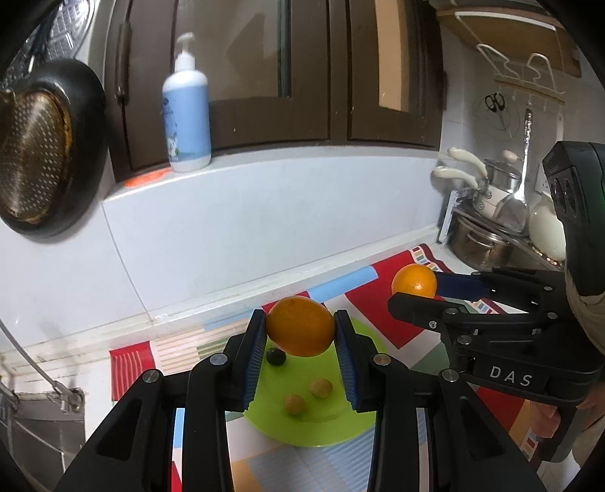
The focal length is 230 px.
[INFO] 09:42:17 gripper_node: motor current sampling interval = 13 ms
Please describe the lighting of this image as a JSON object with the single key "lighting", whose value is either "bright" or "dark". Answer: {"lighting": "bright"}
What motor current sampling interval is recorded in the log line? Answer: The recorded motor current sampling interval is 13 ms.
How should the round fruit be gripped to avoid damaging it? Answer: Gently, without squeezing hard
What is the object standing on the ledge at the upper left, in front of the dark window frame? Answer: A pump bottle
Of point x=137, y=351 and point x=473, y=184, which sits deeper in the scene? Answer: Point x=473, y=184.
